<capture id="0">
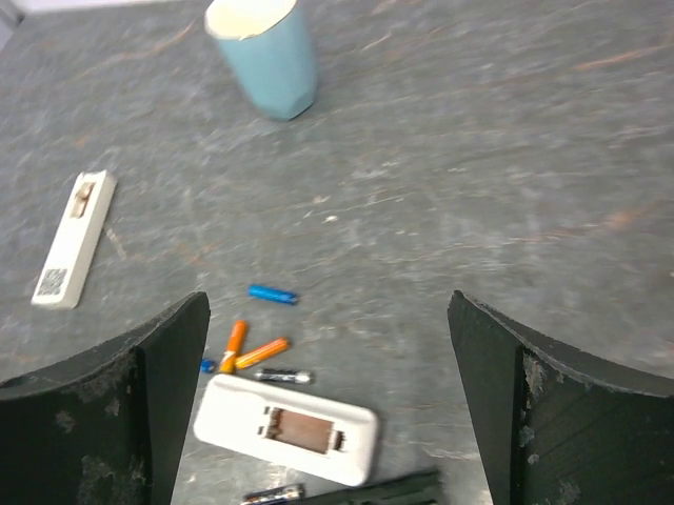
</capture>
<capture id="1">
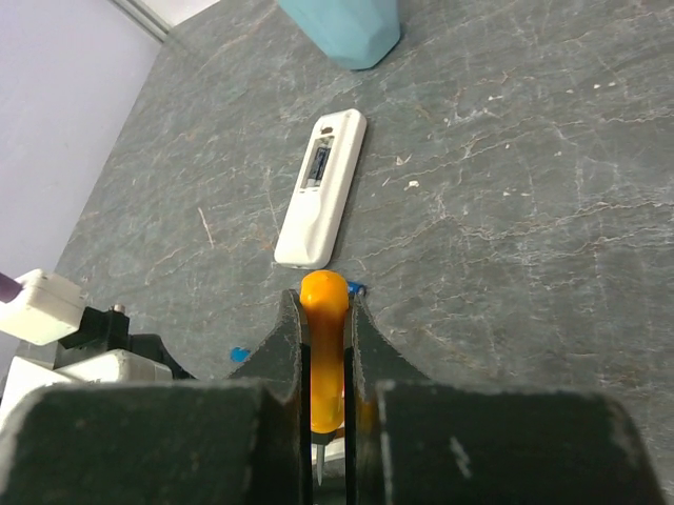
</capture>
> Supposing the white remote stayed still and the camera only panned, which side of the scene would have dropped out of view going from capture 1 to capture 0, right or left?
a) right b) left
b)
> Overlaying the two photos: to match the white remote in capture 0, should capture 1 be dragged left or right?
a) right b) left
b)
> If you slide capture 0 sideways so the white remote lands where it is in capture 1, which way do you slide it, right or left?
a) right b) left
a)
